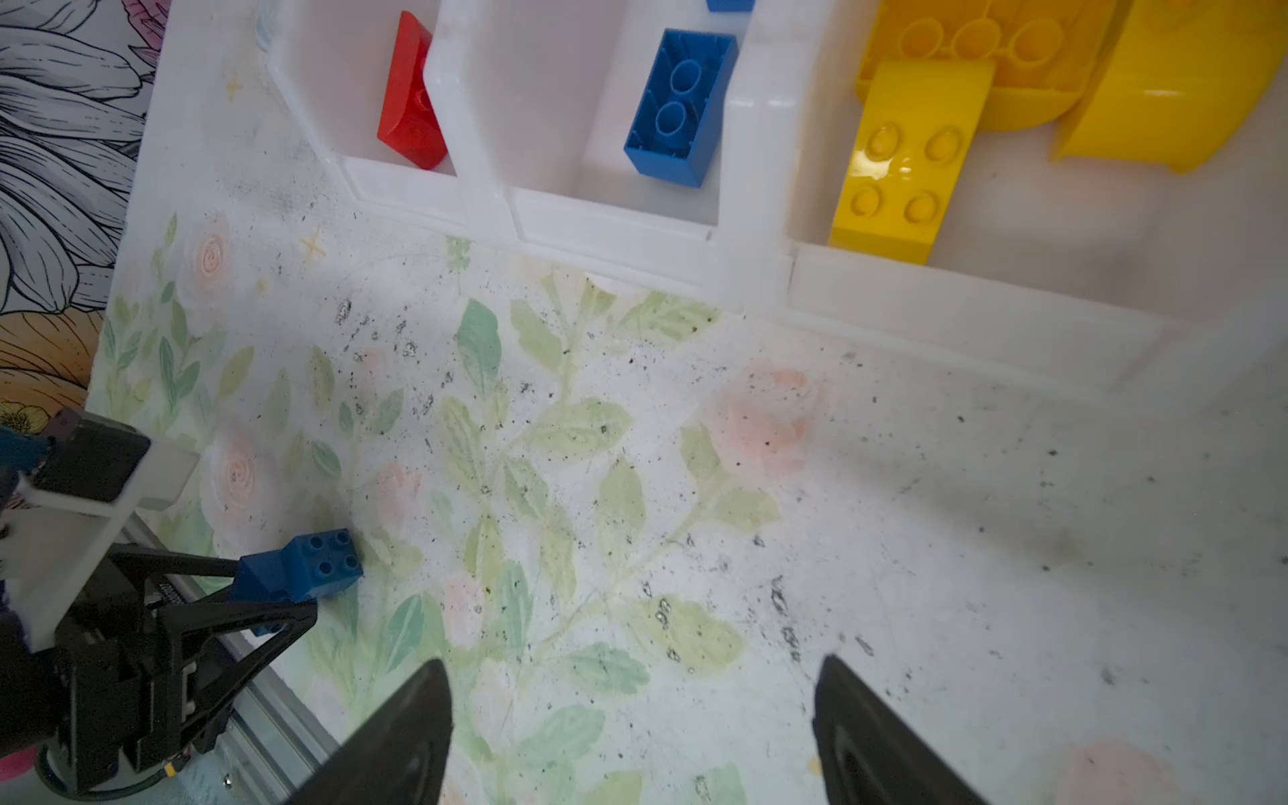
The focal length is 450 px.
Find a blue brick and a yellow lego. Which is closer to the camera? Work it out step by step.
Blue brick: at (673, 141), depth ~ 18.8 cm
Yellow lego: at (928, 96), depth ~ 13.5 cm
Compare the depths: 13.5 < 18.8
Closer: yellow lego
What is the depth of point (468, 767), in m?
0.246
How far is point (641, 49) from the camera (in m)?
0.218
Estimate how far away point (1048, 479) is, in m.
0.151
